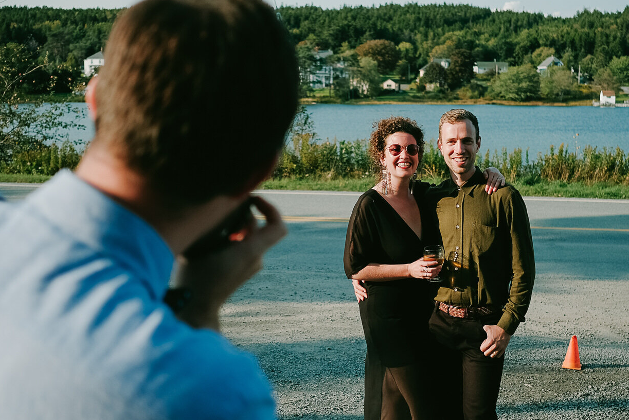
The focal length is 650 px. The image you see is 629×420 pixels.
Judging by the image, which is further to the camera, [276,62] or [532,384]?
[532,384]

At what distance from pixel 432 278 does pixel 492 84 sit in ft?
195

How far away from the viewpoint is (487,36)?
257 feet

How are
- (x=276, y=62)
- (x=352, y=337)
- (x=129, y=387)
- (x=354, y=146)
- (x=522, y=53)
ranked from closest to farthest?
(x=129, y=387), (x=276, y=62), (x=352, y=337), (x=354, y=146), (x=522, y=53)

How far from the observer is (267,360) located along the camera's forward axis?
5.77 meters

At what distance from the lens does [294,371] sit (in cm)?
552

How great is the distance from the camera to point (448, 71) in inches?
2427

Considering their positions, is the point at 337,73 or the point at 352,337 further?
the point at 337,73

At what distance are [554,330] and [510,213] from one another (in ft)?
11.3

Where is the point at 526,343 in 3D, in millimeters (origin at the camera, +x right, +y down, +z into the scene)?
(2039, 1283, 6264)

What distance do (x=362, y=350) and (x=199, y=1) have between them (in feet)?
17.7

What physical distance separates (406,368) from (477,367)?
390 mm

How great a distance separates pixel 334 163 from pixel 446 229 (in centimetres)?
1616

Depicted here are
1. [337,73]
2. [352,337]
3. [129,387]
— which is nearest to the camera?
[129,387]

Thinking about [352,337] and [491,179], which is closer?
[491,179]

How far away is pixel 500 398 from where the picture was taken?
5.09m

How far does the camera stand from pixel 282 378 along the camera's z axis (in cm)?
539

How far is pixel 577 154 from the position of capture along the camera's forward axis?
19487 mm

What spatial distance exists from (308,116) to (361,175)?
2949mm

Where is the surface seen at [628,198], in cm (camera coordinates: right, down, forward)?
(750, -27, 1546)

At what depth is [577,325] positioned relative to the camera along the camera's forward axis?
22.2 feet

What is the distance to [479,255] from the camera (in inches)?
144

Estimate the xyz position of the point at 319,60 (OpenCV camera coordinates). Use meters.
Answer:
(0.29, -8.57, 37.03)
